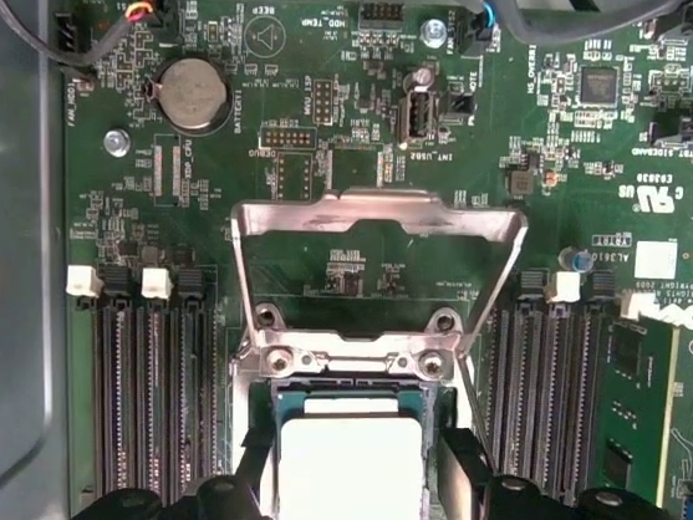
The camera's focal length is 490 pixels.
How far does the camera sit from the cpu @ (x=351, y=480)?
15.1 centimetres.

For this image, determine the depth of point (x=288, y=168).
15.1 centimetres.

Estimate depth: point (x=241, y=372).
15.4 centimetres.

Length of the straight line joining point (x=513, y=81) and the cpu @ (x=351, y=480)?
13.3 centimetres.

How far is point (x=288, y=168) to point (x=241, y=372)?
6.5 centimetres.

Measure point (x=439, y=166) to point (x=377, y=297), straight line.
4.6 centimetres.

